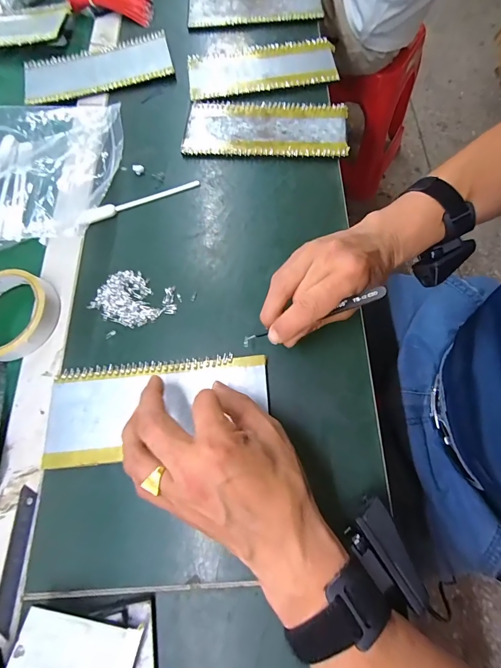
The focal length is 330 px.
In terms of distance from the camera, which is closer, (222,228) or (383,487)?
(383,487)

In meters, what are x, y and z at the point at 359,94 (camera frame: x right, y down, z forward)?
(0.321, -0.702, 0.864)

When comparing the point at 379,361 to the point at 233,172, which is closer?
the point at 233,172

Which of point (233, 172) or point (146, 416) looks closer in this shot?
point (146, 416)

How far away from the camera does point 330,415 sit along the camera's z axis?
0.301m

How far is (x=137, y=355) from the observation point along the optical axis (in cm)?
33.1

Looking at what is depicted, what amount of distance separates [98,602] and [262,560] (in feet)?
0.506

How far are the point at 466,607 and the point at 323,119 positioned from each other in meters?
1.121

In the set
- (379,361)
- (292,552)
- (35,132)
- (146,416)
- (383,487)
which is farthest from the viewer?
(379,361)

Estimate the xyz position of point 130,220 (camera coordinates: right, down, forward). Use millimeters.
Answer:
(-134, -132, 376)

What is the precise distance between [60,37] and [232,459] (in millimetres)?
622

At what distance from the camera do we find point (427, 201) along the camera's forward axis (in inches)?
11.33

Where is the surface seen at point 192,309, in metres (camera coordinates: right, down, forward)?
(-0.058, -0.027, 0.341)

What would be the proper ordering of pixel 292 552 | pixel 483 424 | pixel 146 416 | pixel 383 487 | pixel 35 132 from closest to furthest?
pixel 292 552
pixel 146 416
pixel 383 487
pixel 483 424
pixel 35 132

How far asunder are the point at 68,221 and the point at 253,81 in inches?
11.70

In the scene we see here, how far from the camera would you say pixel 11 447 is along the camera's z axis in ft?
1.077

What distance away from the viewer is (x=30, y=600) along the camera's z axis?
292mm

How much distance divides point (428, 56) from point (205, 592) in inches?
76.55

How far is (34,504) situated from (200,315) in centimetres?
21.2

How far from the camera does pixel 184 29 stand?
0.448 metres

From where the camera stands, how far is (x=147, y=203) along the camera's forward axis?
1.247 feet

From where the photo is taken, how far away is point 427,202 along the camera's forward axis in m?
0.288

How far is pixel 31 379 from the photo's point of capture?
0.342 meters
